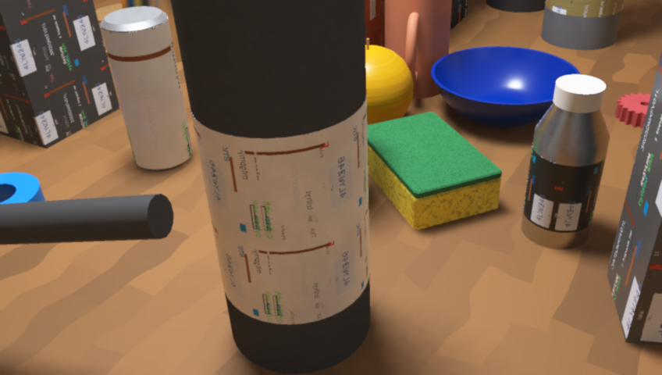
| distance the gear at 632,108 to pixel 477,69 | 155 mm |
| further back: the gear at 632,108 or the bottle at 566,165 | The gear |
| depth at the can at 148,86 | 518 mm |
| depth at pixel 427,76 | 653 mm |
| Euclidean distance the bottle at 566,165 to the can at 148,86 | 327 mm |
